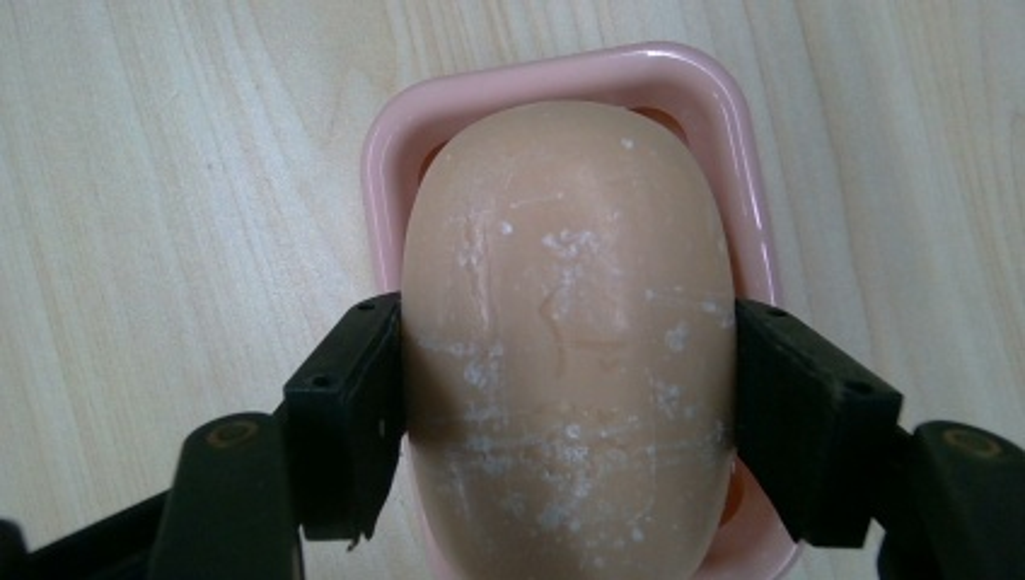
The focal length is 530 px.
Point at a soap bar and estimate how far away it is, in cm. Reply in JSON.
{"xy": [571, 334], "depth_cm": 7.1}
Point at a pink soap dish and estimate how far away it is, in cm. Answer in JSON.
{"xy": [661, 78], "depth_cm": 11.4}
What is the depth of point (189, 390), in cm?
14.7
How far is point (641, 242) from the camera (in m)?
0.07
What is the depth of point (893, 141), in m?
0.14
